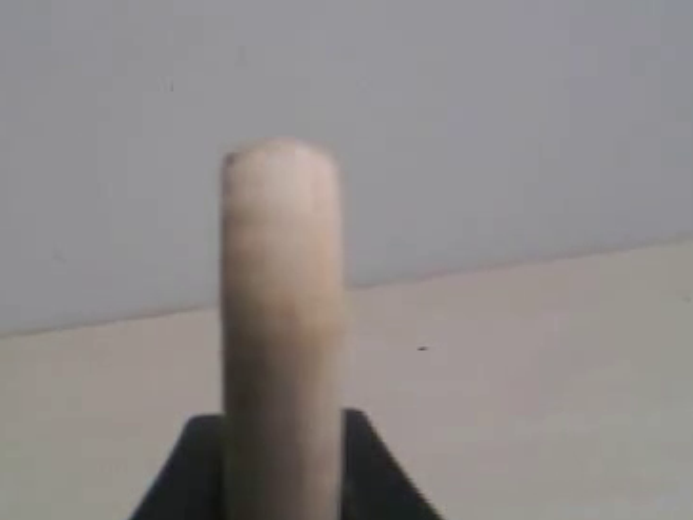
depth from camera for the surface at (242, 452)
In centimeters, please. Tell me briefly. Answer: The surface at (242, 452) lies at roughly 8.5 cm from the camera.
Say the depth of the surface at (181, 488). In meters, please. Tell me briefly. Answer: Looking through the camera, the surface at (181, 488) is about 0.096 m away.
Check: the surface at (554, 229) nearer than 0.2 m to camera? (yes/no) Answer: no
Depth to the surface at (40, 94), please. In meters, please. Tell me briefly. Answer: Measured from the camera, the surface at (40, 94) is 0.445 m away.
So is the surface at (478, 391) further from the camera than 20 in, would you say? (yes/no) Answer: no
